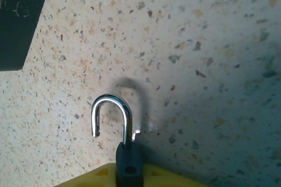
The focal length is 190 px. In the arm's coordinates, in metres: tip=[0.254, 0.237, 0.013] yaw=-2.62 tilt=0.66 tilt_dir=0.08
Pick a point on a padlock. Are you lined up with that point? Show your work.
Padlock: pixel (127, 170)
Going straight down, the gripper lands at: (136, 168)
Gap right in the picture ≈ 0.008 m (measured in the arm's xy plane; from this camera angle, the point appears left of the landing spot)
Gap up in the picture ≈ 0.009 m
Picture right, in the arm's axes = (cos(yaw), sin(yaw)) = (cos(-2.62), sin(-2.62)) = (-0.867, -0.498)
Picture up, in the arm's axes = (-sin(yaw), cos(yaw)) = (0.498, -0.867)
Move = gap right * picture right + gap up * picture up = 0.008 * (-0.867, -0.498) + 0.009 * (0.498, -0.867) = (-0.002, -0.012) m
Target = tip + move = (0.254, 0.237) + (-0.002, -0.012) = (0.252, 0.225) m
Length of the move = sqrt((-0.002)^2 + (-0.012)^2) = 0.012 m
Lined up (within 0.02 m)? 0.012 < 0.02, so yes
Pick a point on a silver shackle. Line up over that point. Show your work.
Silver shackle: pixel (112, 114)
Going straight down, the gripper lands at: (136, 168)
Gap right in the picture ≈ -0.014 m
Gap up in the picture ≈ 0.026 m
Picture right, in the arm's axes = (cos(yaw), sin(yaw)) = (cos(-2.62), sin(-2.62)) = (-0.867, -0.498)
Picture up, in the arm's axes = (-sin(yaw), cos(yaw)) = (0.498, -0.867)
Move = gap right * picture right + gap up * picture up = -0.014 * (-0.867, -0.498) + 0.026 * (0.498, -0.867) = (0.025, -0.016) m
Target = tip + move = (0.254, 0.237) + (0.025, -0.016) = (0.279, 0.221) m
Length of the move = sqrt(0.025^2 + (-0.016)^2) = 0.030 m
Lined up before the move (within 0.02 m)? 0.030 >= 0.02, so no
